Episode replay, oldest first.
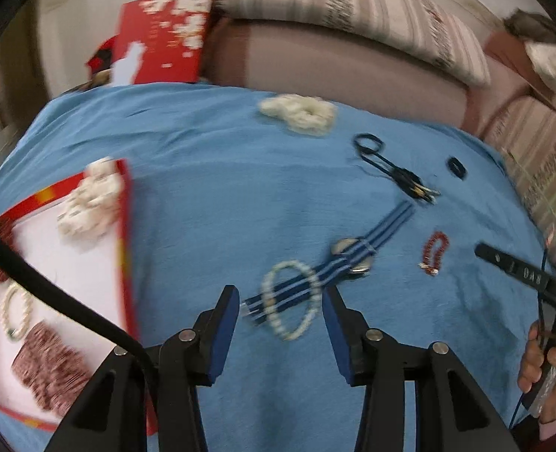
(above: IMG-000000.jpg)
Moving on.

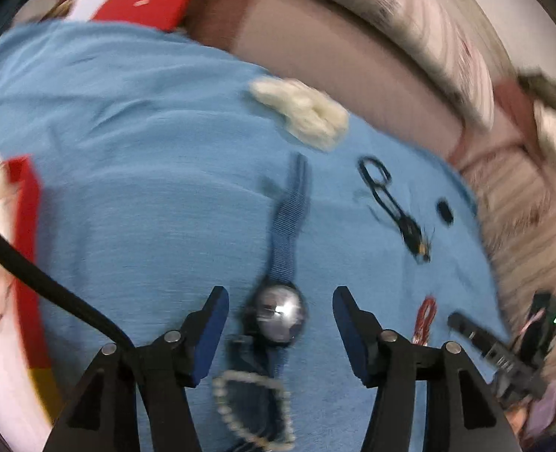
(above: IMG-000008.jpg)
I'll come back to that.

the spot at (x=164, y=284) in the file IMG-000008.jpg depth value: 110 millimeters.
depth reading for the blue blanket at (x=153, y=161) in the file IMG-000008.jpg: 139 millimeters.
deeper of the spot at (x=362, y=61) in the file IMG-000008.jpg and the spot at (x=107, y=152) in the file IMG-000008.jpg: The spot at (x=362, y=61) in the file IMG-000008.jpg.
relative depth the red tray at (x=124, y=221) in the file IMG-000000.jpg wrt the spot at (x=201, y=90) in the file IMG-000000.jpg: -232 millimeters.
